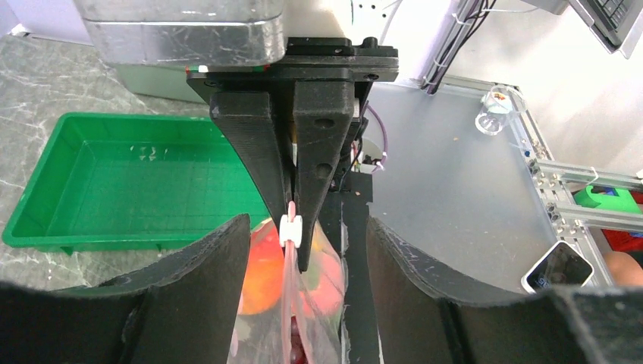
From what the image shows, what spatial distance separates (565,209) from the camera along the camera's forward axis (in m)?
0.680

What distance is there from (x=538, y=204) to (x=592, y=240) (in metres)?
0.120

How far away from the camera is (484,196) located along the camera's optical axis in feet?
2.235

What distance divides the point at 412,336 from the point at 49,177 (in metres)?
0.619

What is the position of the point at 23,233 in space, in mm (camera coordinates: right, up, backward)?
(-412, -69, -448)

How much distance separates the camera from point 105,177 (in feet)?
1.852

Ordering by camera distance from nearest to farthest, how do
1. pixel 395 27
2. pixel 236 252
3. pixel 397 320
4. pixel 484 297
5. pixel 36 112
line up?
pixel 484 297 → pixel 397 320 → pixel 236 252 → pixel 36 112 → pixel 395 27

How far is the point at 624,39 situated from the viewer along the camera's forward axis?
48.0 cm

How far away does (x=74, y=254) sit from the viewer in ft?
1.590

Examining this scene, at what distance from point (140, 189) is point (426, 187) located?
21.15 inches

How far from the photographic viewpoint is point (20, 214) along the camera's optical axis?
17.56 inches

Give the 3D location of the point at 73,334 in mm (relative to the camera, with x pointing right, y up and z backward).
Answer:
(-36, -22, -48)

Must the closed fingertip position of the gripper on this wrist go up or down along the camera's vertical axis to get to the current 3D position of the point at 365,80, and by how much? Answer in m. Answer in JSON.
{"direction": "up", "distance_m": 0.058}

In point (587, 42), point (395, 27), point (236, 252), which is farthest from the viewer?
point (587, 42)

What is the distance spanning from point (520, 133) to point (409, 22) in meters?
0.395

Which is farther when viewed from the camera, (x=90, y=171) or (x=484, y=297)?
(x=90, y=171)

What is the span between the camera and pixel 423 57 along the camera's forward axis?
32.43 inches

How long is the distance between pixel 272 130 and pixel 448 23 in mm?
764

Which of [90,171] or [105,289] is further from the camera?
[90,171]

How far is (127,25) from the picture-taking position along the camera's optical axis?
0.069m

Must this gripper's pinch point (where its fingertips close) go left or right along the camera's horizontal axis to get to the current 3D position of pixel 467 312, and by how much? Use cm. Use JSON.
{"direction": "right", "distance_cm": 2.7}

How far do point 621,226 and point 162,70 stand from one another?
0.999 metres

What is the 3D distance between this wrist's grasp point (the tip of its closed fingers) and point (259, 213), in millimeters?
438

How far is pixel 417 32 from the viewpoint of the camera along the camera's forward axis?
2.524 ft

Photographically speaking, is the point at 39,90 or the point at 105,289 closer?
the point at 105,289

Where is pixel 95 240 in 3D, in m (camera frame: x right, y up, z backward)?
(-0.307, -0.076, -0.441)

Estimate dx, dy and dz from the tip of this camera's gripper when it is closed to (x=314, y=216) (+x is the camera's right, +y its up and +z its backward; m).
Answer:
(0.003, 0.001, -0.019)
